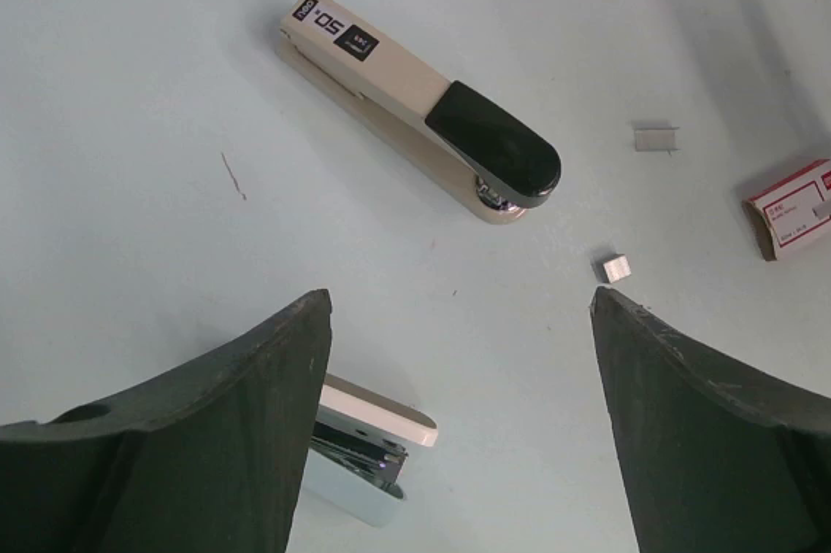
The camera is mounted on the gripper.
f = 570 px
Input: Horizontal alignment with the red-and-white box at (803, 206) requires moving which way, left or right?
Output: Right
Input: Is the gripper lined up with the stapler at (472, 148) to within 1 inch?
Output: No
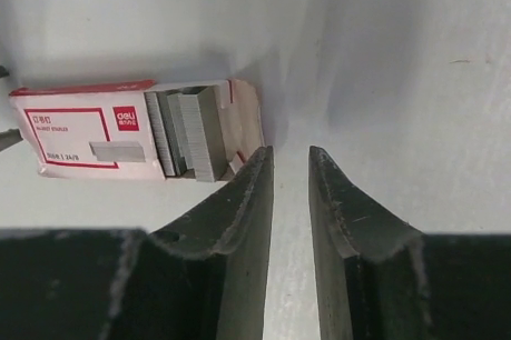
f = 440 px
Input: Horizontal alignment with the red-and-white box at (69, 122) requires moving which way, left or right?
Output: Left
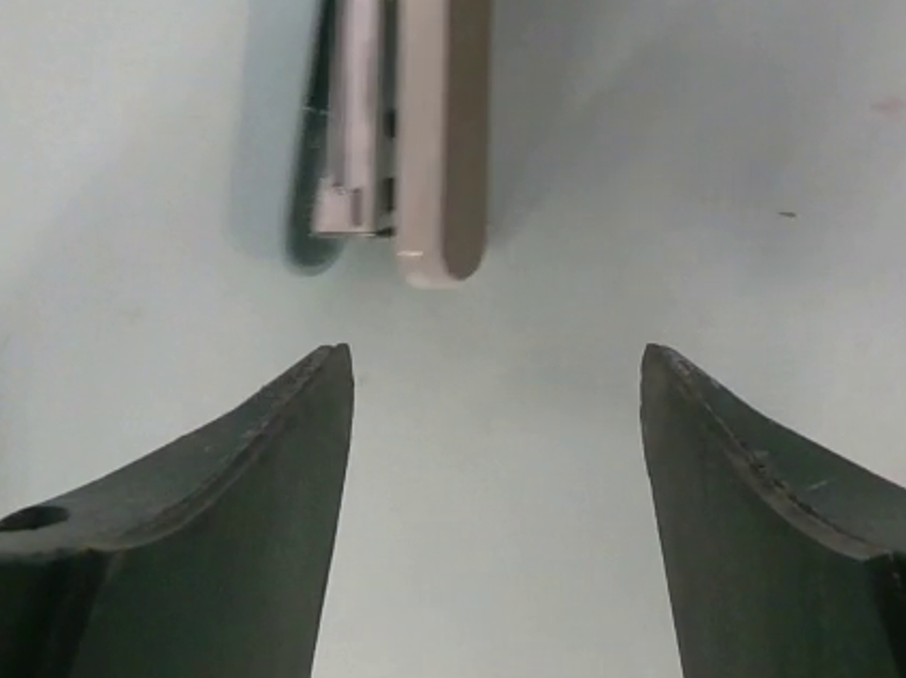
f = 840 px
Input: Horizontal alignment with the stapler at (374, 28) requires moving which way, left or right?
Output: Left
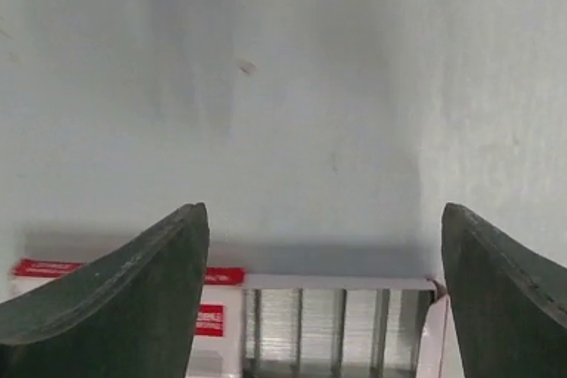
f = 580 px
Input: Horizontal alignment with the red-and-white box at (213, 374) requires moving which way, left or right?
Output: Left
